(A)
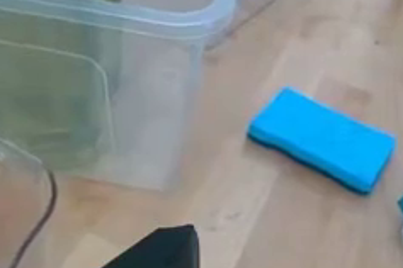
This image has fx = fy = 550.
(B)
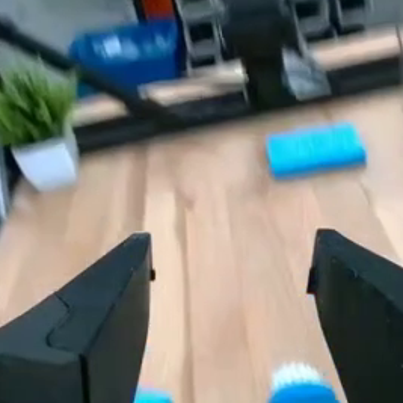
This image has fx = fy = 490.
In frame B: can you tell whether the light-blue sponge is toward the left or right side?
Right
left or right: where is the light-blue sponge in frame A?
Right
